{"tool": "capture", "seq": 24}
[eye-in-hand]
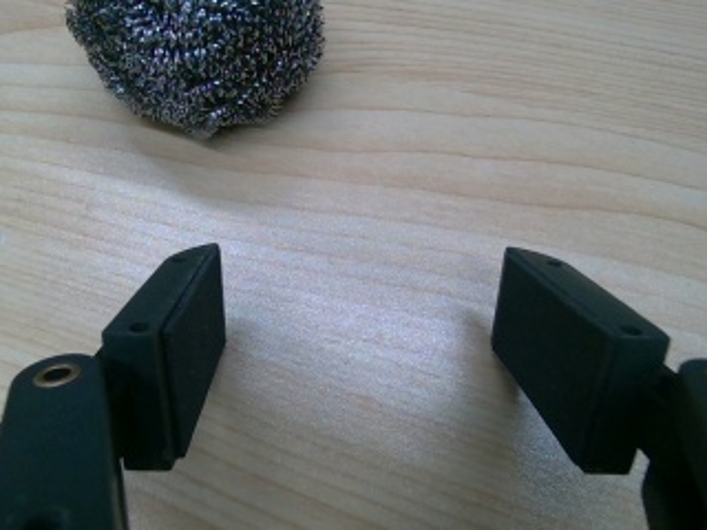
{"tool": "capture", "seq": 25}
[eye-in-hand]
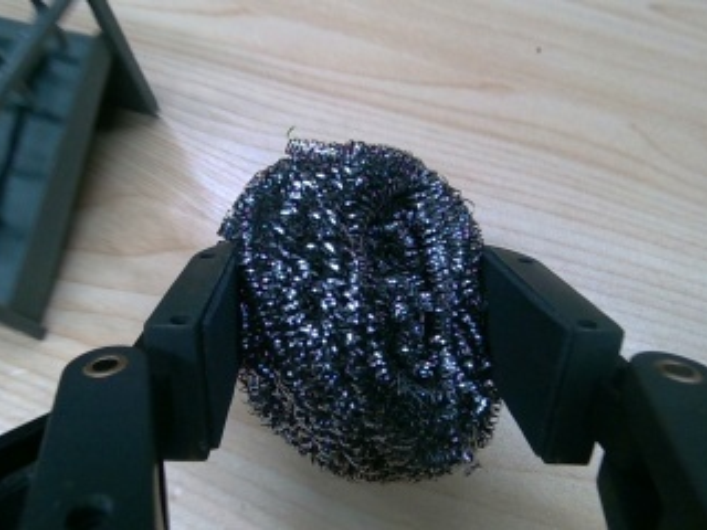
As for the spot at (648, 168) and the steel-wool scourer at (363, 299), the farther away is the spot at (648, 168).
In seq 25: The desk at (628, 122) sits one hundred eighty-one millimetres from the camera.
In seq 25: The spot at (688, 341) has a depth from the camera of one hundred fifty-one millimetres.
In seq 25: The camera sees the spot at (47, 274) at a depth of one hundred forty-five millimetres.
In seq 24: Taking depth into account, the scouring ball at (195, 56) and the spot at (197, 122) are nineteen millimetres apart.
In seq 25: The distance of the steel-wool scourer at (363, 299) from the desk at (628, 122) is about one hundred forty-six millimetres.
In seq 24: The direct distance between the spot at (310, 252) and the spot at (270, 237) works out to eleven millimetres.
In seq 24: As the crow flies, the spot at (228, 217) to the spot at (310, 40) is forty-nine millimetres.
